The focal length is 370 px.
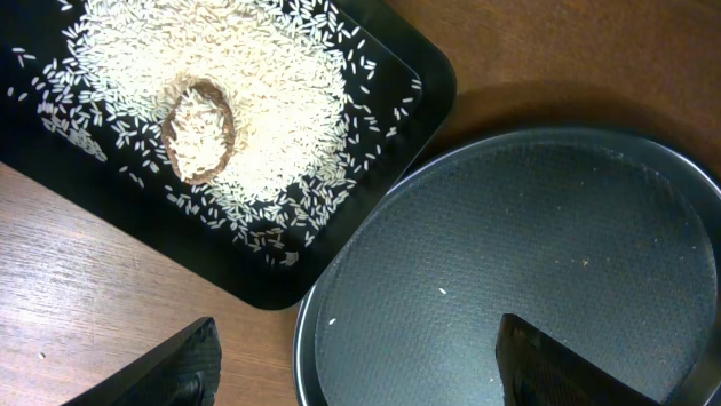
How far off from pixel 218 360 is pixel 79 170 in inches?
8.14

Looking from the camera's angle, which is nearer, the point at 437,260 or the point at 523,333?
the point at 523,333

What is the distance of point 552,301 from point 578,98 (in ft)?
0.500

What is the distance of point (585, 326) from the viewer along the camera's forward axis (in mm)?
298

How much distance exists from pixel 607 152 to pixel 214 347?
26.7 centimetres

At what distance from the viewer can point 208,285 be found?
0.887ft

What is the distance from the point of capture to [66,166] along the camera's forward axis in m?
0.232

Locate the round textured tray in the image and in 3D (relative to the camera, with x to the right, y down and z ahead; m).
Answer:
(521,261), at (0.119, 0.043, 0.273)

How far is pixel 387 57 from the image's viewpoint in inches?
9.04

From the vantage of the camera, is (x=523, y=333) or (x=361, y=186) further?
(x=361, y=186)

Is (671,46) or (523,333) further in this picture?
(671,46)

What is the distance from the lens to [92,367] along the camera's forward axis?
11.24 inches

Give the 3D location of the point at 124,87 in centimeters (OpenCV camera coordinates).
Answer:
(-14.3, -7.0, 22.5)

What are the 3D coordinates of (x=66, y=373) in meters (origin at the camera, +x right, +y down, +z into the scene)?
(-0.227, 0.132, 0.285)

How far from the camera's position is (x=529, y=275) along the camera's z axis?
0.278 m

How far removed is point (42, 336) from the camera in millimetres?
277

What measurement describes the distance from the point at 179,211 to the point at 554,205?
260 mm

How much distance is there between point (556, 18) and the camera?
0.759 ft
